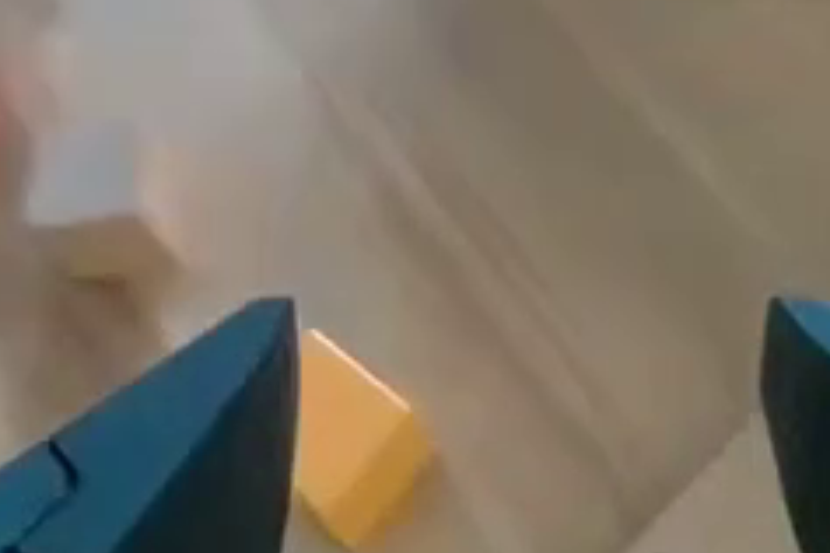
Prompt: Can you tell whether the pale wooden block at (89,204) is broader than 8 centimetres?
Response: No

